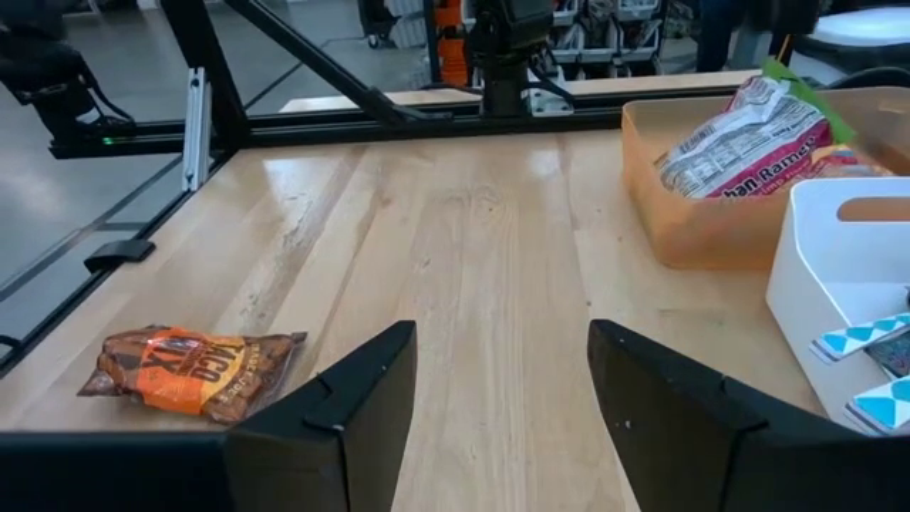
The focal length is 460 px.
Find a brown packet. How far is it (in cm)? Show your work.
Position in the image: (191, 371)
Opposite edges: (95, 370), (281, 379)
Size in pixels = sqrt((281 - 95)**2 + (379 - 370)**2) = 186 px
Physical size ~ 11.8 cm
Depth = focal length * physical size / size in pixels = 460 * 11.8 / 186 = 29.2 cm
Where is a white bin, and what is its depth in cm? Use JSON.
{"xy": [839, 283], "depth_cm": 31.7}
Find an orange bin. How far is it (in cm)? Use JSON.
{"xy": [708, 233], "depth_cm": 32.5}
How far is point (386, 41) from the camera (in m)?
3.484
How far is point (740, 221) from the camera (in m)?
0.315
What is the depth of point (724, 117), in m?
0.361
